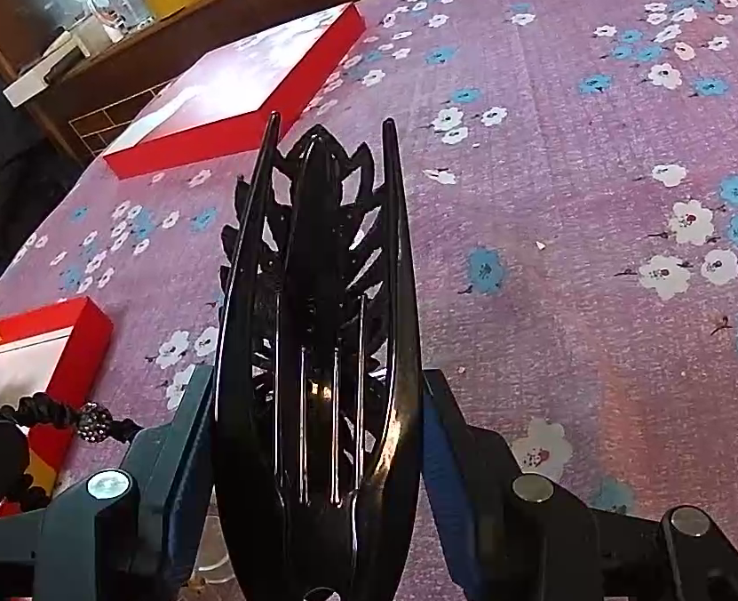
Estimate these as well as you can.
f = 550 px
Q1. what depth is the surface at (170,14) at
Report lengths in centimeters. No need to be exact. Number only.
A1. 83

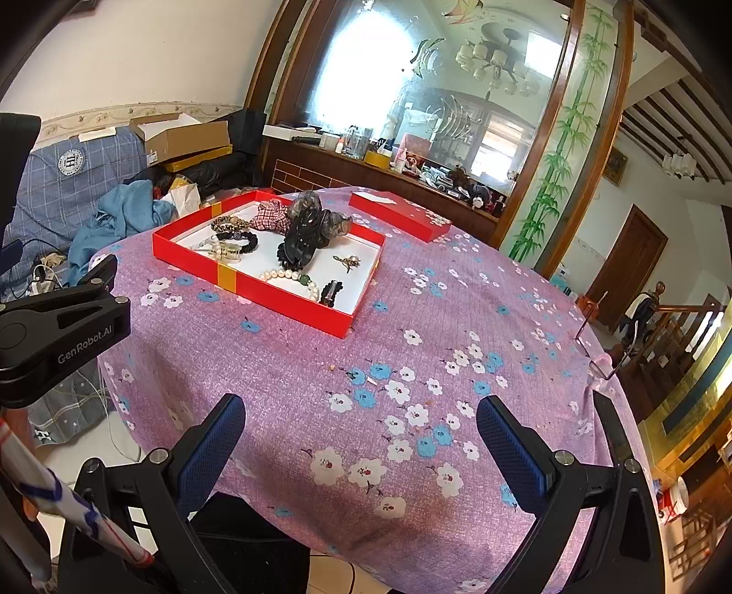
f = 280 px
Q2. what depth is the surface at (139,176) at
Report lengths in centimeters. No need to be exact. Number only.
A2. 80

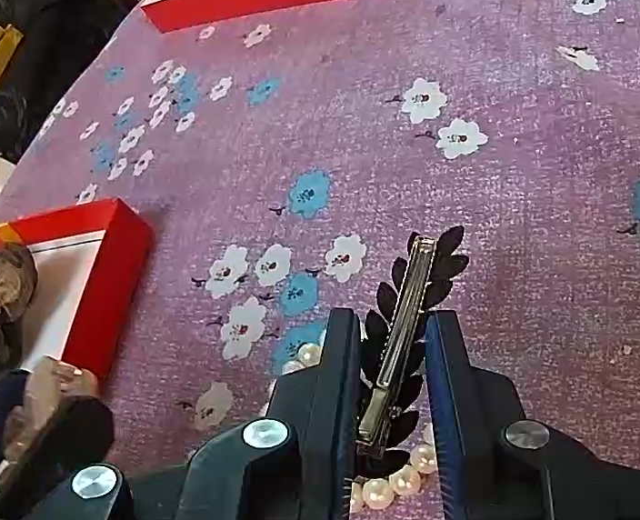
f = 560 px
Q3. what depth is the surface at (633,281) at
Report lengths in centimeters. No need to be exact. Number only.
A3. 16

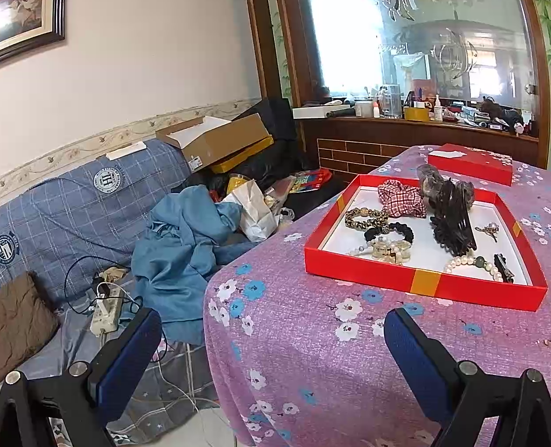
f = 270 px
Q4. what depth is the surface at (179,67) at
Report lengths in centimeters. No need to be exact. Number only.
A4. 138

